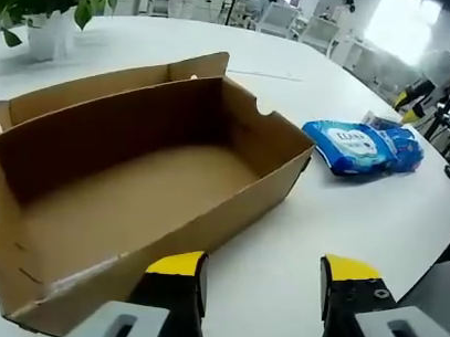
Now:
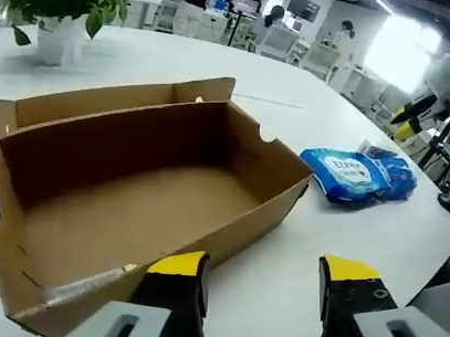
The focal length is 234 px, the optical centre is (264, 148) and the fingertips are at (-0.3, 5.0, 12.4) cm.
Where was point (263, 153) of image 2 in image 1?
[260, 125]
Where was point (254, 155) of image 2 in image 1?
[249, 128]
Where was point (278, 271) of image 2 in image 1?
[280, 251]
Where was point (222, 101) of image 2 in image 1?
[217, 76]
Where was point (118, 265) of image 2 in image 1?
[115, 253]
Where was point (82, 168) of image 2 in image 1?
[77, 157]
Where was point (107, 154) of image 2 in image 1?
[101, 140]
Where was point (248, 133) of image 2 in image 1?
[243, 106]
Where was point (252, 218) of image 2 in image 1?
[248, 194]
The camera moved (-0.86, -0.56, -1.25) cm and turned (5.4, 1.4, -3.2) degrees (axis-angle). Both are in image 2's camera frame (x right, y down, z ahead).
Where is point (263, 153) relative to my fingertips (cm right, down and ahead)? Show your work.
Match in image 1: (260, 125)
Lens distortion: small
Corrected for the turn = (260, 125) rotated by (-5.4, -1.4, 3.2) degrees = (255, 147)
Parallax in x = 255 - 263 = -8 px, too small to triangulate
Depth by eye ≈ 28.5 cm
Right of the camera = (x - centre x) * depth / focal length = (263 - 264) * 28.5 / 234 = -0.1 cm
Down from the camera = (y - centre y) * depth / focal length = (153 - 148) * 28.5 / 234 = 0.6 cm
Offset = (right, down, depth) - fingertips = (-0.1, 0.6, 28.5) - (-0.3, 5.0, 12.4) = (0.2, -4.4, 16.1) cm
Between the fingers? no
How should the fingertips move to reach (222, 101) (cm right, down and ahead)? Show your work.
Match in image 1: (217, 76)
Lens distortion: small
Corrected for the turn = (217, 76) rotated by (-5.4, -1.4, 3.2) degrees = (216, 97)
Parallax in x = 216 - 222 = -6 px, too small to triangulate
Depth by eye ≈ 30.1 cm
Right of the camera ≈ -5.5 cm
Down from the camera ≈ -6.3 cm
Offset = (right, down, depth) - fingertips = (-5.5, -6.3, 30.1) - (-0.3, 5.0, 12.4) = (-5.2, -11.3, 17.7) cm
Between the fingers? no
